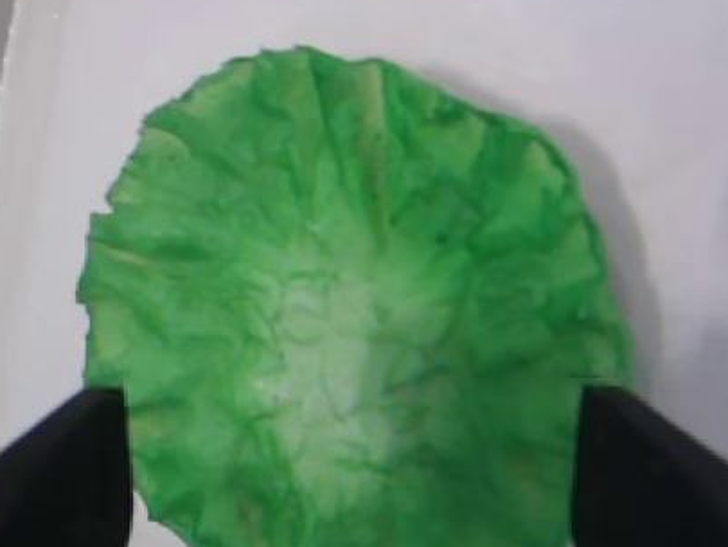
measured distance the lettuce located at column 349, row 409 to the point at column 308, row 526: 1.0 inches
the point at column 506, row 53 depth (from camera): 7.3 inches
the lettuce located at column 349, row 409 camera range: 7.3 inches
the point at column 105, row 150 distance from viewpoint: 8.8 inches
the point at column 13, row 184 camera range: 9.2 inches
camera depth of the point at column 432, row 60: 7.6 inches
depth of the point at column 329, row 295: 7.2 inches
